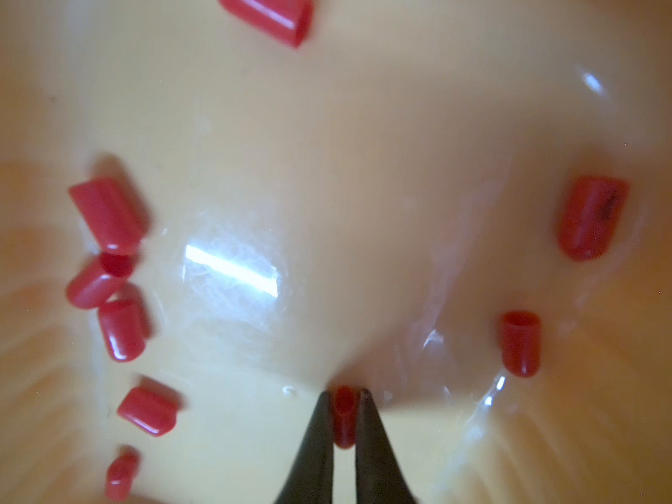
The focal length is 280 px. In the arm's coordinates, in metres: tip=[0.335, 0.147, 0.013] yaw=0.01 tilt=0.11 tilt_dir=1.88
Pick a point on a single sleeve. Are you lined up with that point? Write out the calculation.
Single sleeve: at (344, 432)
Going straight down, the gripper lands at: (344, 408)
Gap right in the picture ~ 0.000 m
Gap up in the picture ~ 0.000 m
Picture right, in the arm's axes = (cos(yaw), sin(yaw)) = (cos(0.01), sin(0.01)) = (1.000, 0.010)
Picture up, in the arm's axes = (-sin(yaw), cos(yaw)) = (-0.010, 1.000)
Move = gap right * picture right + gap up * picture up = 0.000 * (1.000, 0.010) + 0.000 * (-0.010, 1.000) = (0.000, 0.000) m
Goal = tip + move = (0.335, 0.147) + (0.000, 0.000) = (0.335, 0.147) m
Distance to move = sqrt(0.000**2 + 0.000**2) = 0.000 m
Lined up (within 0.02 m)? 0.000 < 0.02, so yes
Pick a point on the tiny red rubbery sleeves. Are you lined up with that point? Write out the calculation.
Tiny red rubbery sleeves: at (121, 329)
Going straight down, the gripper lands at: (344, 408)
Gap right in the picture ~ -0.064 m
Gap up in the picture ~ 0.032 m
Picture right, in the arm's axes = (cos(yaw), sin(yaw)) = (cos(0.01), sin(0.01)) = (1.000, 0.010)
Picture up, in the arm's axes = (-sin(yaw), cos(yaw)) = (-0.010, 1.000)
Move = gap right * picture right + gap up * picture up = -0.064 * (1.000, 0.010) + 0.032 * (-0.010, 1.000) = (-0.064, 0.031) m
Goal = tip + move = (0.335, 0.147) + (-0.064, 0.031) = (0.271, 0.178) m
Distance to move = sqrt((-0.064)**2 + 0.031**2) = 0.071 m
Lined up (within 0.02 m)? 0.071 >= 0.02, so no
